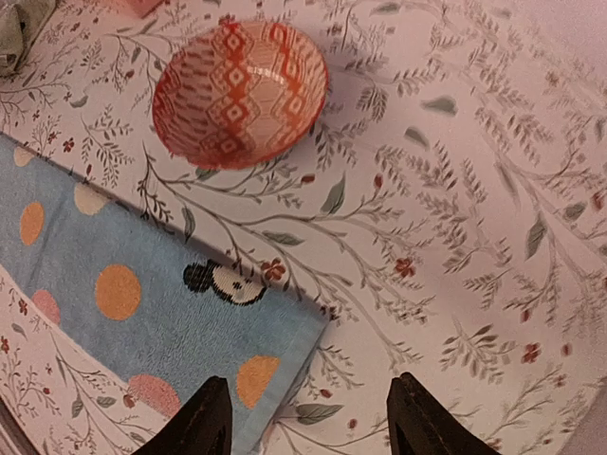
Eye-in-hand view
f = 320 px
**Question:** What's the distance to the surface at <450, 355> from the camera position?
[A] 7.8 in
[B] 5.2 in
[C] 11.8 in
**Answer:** A

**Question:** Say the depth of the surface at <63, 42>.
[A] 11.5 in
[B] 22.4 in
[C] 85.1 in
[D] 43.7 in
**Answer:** A

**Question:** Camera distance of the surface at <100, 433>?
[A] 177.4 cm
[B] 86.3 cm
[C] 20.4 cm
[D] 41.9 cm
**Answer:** C

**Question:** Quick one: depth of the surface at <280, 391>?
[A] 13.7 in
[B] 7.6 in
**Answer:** B

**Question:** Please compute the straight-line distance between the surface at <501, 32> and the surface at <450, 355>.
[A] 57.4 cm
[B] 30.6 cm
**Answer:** B

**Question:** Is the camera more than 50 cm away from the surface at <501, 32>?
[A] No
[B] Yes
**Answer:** A

